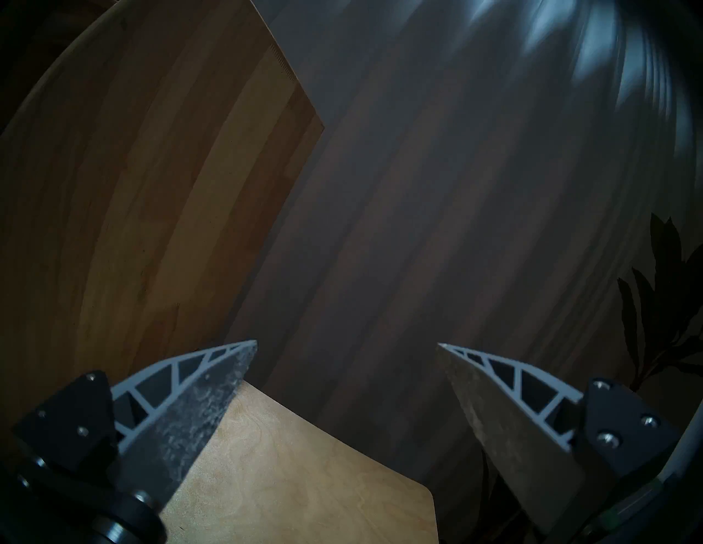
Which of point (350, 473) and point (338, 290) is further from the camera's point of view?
point (338, 290)

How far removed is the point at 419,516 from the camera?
0.993 feet

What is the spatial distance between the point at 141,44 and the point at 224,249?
0.785 ft

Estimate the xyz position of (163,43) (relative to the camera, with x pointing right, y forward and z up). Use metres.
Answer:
(-0.107, 0.120, 0.131)

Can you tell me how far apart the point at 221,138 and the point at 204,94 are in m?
0.04

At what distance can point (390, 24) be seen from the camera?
2.709 ft

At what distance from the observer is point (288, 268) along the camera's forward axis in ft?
2.92

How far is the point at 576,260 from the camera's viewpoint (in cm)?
79.8

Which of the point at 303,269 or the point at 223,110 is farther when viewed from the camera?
the point at 303,269

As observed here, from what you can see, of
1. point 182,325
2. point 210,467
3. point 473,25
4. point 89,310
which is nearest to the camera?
point 89,310

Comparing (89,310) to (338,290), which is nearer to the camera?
(89,310)

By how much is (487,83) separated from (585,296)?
0.80 metres

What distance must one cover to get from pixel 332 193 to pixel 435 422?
86.5 centimetres

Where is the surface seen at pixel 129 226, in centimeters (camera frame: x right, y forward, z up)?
(-16.0, 17.6, 3.2)

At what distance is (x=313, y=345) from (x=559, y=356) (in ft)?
2.81

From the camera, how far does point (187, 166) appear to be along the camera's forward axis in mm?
200

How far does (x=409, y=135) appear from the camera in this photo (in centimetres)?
83.4

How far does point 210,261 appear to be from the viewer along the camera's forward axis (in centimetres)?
30.9

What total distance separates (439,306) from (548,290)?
14.72 inches

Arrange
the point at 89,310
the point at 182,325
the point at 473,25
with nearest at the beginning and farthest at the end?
the point at 89,310, the point at 182,325, the point at 473,25

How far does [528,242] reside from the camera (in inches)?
32.03

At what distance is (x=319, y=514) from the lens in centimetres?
25.3

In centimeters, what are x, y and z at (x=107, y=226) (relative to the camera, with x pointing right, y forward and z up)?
(-16.3, 15.8, 3.0)
